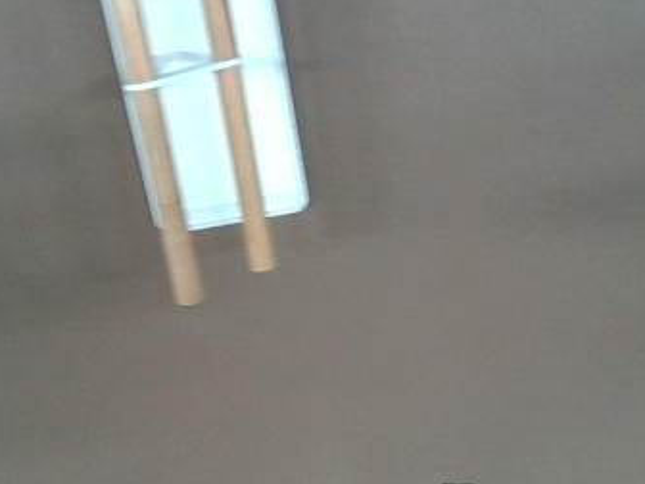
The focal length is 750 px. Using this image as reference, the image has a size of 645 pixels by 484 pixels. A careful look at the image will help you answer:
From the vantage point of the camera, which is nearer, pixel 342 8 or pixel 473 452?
pixel 342 8

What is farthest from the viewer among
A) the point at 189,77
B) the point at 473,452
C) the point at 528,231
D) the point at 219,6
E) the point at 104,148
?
the point at 473,452

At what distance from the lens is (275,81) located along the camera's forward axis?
19.00 inches

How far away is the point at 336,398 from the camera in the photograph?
573mm

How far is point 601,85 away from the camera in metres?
0.511

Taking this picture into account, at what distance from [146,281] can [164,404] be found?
101mm

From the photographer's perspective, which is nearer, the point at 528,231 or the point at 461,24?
the point at 461,24

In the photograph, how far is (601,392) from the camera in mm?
591

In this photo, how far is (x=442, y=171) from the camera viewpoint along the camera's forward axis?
1.710 ft

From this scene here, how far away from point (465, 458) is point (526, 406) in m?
0.064

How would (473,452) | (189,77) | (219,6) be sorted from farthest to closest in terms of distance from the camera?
1. (473,452)
2. (189,77)
3. (219,6)

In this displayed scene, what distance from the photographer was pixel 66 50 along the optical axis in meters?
0.471

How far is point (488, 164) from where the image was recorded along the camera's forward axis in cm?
52.2

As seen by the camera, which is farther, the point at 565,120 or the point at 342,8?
the point at 565,120

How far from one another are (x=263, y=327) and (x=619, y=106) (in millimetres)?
292

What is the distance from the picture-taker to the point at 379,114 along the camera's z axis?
504mm

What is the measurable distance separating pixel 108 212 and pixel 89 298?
2.67 inches

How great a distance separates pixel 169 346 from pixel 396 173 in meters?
0.208

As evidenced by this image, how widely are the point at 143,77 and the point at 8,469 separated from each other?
0.363 metres

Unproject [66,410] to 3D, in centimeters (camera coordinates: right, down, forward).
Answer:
(-19.5, 12.8, 55.7)

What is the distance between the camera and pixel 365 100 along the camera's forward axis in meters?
0.500

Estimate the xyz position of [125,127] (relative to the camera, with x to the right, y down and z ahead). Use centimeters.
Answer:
(-13.3, -7.7, 49.1)

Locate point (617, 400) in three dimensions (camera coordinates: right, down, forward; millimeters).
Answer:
(227, 122, 594)
